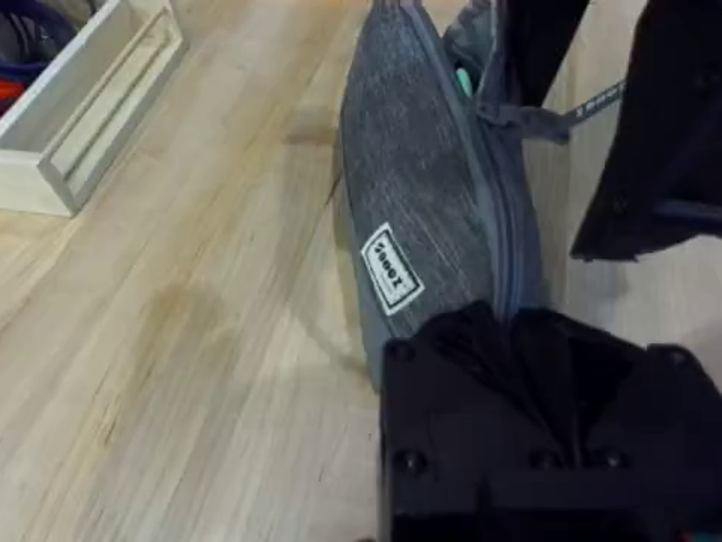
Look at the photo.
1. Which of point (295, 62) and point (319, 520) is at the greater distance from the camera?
point (295, 62)
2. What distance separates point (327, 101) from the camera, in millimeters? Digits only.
379
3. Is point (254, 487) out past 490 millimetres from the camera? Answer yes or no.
no
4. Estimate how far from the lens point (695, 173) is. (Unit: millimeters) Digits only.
130
